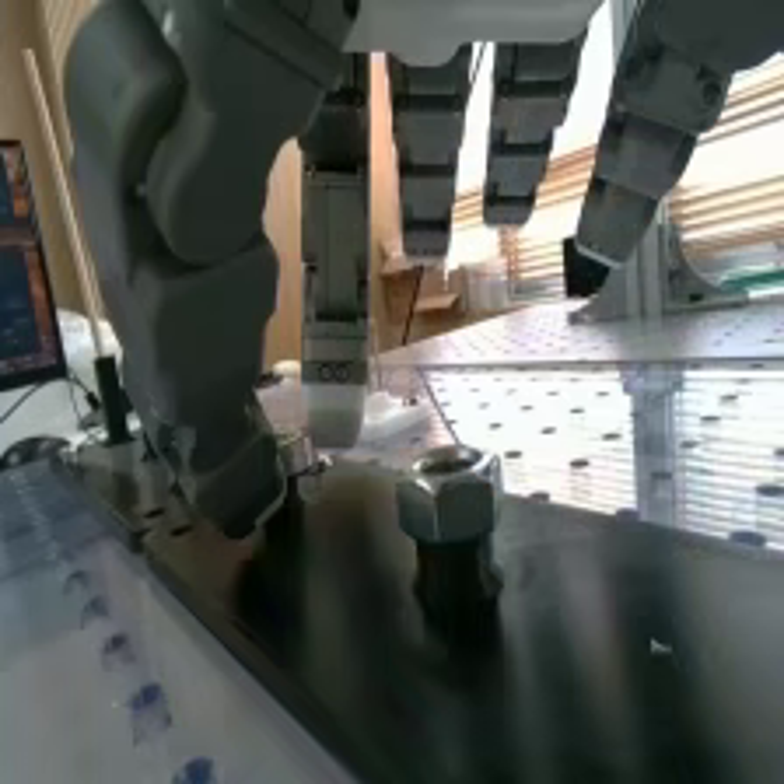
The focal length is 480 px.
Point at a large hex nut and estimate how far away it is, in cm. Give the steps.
Position in the image: (453, 495)
Opposite edges: (401, 501), (502, 488)
Apparent size = sqrt((502 - 401)^2 + (501 - 488)^2) = 102 px
Physical size: about 1.9 cm
Distance = focal length * physical size / apparent size = 480 * 1.9 / 102 = 8.9 cm
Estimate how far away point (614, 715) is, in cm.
6.2
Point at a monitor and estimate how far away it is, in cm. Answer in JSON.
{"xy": [29, 344], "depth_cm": 82.4}
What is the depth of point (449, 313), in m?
3.261
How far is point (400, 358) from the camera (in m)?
0.474
